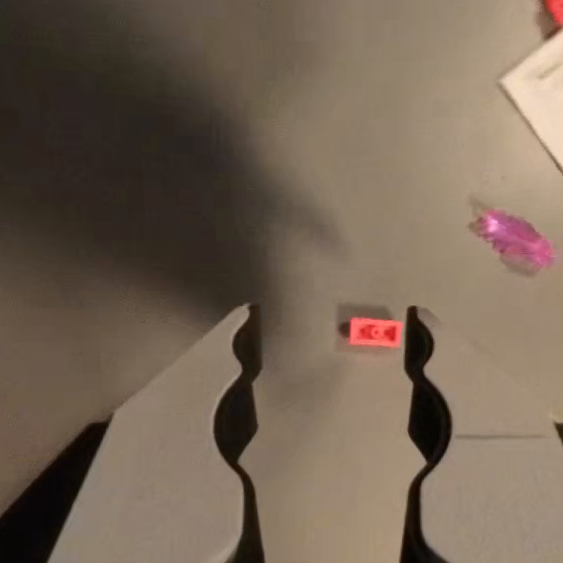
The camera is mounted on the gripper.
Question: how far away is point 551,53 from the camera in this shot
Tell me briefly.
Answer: The photo places point 551,53 at a depth of 18.3 centimeters.

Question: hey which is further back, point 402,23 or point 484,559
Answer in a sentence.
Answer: Checking point 402,23 against point 484,559, the farther from the camera turns out to be point 402,23.

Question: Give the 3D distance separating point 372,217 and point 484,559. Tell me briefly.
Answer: The Euclidean distance from point 372,217 to point 484,559 measures 12.6 centimeters.

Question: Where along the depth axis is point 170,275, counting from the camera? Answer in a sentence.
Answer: In this image, the depth of point 170,275 is roughly 17.3 centimeters.

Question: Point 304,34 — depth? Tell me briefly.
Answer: Point 304,34 has a depth from the camera of 18.2 centimeters.

